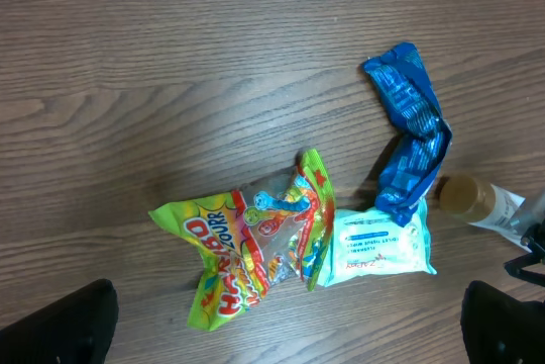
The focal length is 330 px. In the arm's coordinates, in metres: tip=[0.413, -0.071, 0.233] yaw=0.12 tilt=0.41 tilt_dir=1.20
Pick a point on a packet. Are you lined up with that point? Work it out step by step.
Packet: pixel (376, 248)
Where the gripper would land: (238, 197)
Gap right in the picture ~ 0.139 m
Gap up in the picture ~ -0.054 m
Picture right, in the arm's axes = (cos(yaw), sin(yaw)) = (cos(0.12), sin(0.12)) = (0.993, 0.120)
Picture up, in the arm's axes = (-sin(yaw), cos(yaw)) = (-0.120, 0.993)
Move = gap right * picture right + gap up * picture up = 0.139 * (0.993, 0.120) + (-0.054) * (-0.120, 0.993) = (0.145, -0.037) m
Goal = tip + move = (0.413, -0.071) + (0.145, -0.037) = (0.558, -0.108) m
Distance to move = sqrt(0.145**2 + (-0.037)**2) = 0.150 m
Lined up (within 0.02 m)? 0.150 >= 0.02, so no
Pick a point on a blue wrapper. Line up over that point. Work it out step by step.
Blue wrapper: pixel (397, 71)
Where the gripper would land: (238, 197)
Gap right in the picture ~ 0.153 m
Gap up in the picture ~ 0.121 m
Picture right, in the arm's axes = (cos(yaw), sin(yaw)) = (cos(0.12), sin(0.12)) = (0.993, 0.120)
Picture up, in the arm's axes = (-sin(yaw), cos(yaw)) = (-0.120, 0.993)
Move = gap right * picture right + gap up * picture up = 0.153 * (0.993, 0.120) + 0.121 * (-0.120, 0.993) = (0.137, 0.139) m
Goal = tip + move = (0.413, -0.071) + (0.137, 0.139) = (0.550, 0.068) m
Distance to move = sqrt(0.137**2 + 0.139**2) = 0.195 m
Lined up already (within 0.02 m)? 0.195 >= 0.02, so no
